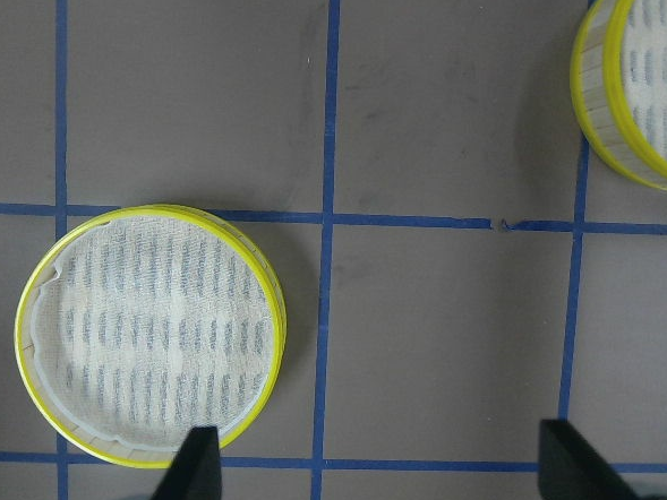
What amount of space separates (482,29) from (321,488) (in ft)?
1.512

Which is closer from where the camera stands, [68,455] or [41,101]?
[41,101]

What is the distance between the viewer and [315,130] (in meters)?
0.479

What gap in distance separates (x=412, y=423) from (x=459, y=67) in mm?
341

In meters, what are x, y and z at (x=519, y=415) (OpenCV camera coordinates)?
(0.181, 0.162, 0.512)

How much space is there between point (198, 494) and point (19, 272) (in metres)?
0.446

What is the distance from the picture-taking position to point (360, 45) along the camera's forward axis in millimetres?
471

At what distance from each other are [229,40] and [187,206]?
0.155 meters

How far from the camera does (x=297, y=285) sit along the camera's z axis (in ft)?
1.620

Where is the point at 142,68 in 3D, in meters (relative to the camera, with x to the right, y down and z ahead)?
(-0.173, -0.164, 0.470)

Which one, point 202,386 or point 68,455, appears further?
point 68,455

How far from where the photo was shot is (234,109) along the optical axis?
47.6cm

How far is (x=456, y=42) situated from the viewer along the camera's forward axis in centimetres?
47.2

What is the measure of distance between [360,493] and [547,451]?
0.422 metres

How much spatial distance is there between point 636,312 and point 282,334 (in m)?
0.342

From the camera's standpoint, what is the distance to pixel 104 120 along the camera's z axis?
1.558ft

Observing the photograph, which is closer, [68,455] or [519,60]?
[519,60]

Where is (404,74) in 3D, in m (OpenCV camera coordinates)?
(0.065, -0.161, 0.474)

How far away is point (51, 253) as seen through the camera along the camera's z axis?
1.405 ft

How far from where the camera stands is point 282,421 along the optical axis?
50.7 cm

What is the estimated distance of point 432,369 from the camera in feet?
1.658
